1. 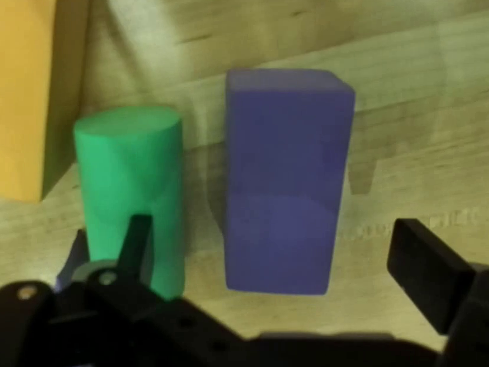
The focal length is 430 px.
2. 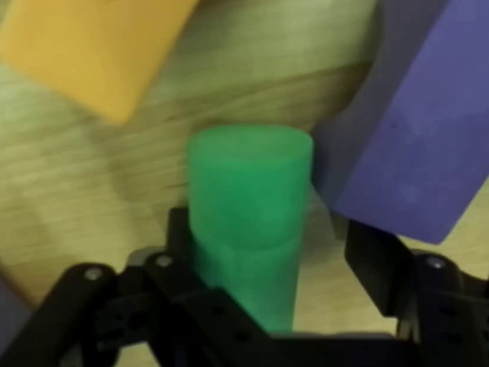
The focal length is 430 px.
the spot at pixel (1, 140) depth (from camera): 14.3 centimetres.
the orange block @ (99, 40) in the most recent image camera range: 9.8 centimetres.
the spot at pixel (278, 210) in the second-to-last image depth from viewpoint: 14.2 centimetres.
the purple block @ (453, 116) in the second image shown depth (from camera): 11.2 centimetres.
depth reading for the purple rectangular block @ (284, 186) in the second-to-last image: 13.8 centimetres.
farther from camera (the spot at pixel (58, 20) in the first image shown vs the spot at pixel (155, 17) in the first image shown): The spot at pixel (155, 17) in the first image shown.
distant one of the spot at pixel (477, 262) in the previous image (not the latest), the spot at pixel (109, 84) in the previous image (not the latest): The spot at pixel (477, 262) in the previous image (not the latest).
